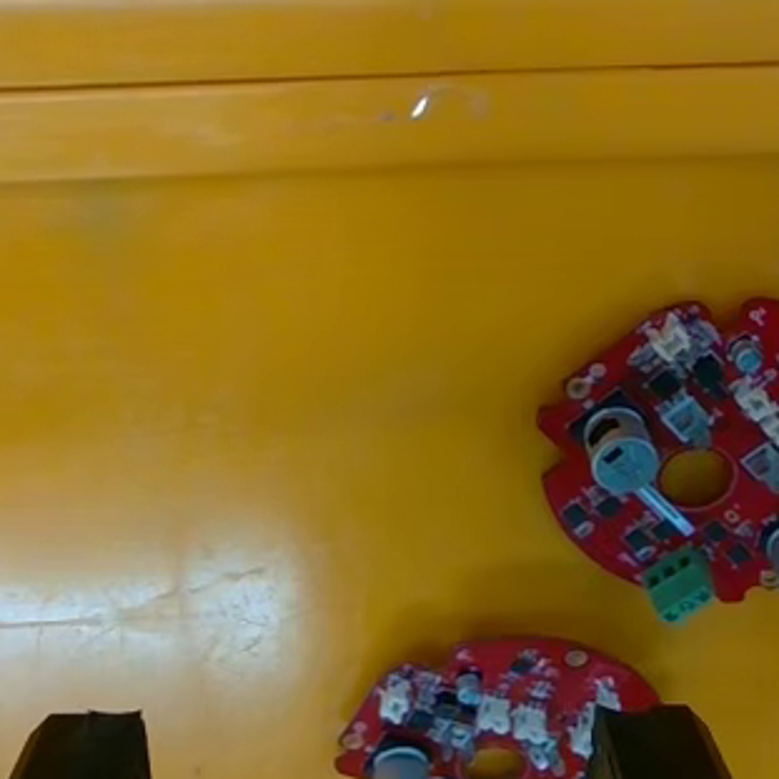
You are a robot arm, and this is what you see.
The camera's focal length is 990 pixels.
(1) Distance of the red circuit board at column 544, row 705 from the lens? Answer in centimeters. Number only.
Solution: 27.0
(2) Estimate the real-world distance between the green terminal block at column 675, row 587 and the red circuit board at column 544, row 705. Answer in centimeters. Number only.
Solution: 4.9
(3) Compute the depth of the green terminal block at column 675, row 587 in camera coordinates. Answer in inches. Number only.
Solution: 10.3
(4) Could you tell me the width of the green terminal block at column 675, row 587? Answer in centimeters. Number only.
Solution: 1.7
